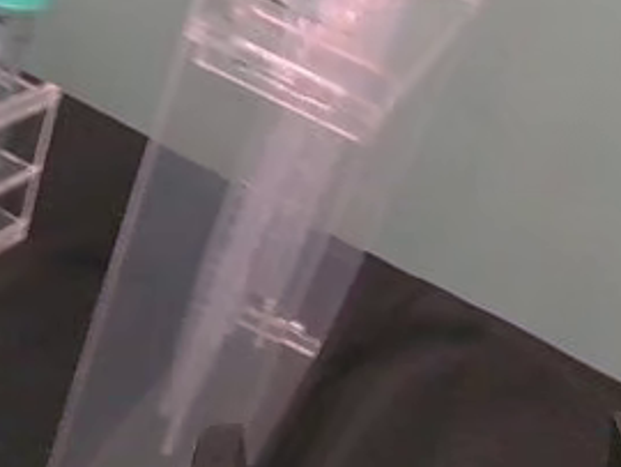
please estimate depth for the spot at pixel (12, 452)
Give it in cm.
31.9 cm or so.
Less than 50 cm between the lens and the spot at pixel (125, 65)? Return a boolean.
false
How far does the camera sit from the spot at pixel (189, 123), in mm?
About 200 mm.
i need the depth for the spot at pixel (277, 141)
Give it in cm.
The spot at pixel (277, 141) sits about 19.9 cm away.
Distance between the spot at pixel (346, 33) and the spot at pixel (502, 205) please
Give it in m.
I get 0.674 m.
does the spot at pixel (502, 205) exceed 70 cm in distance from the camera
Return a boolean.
true
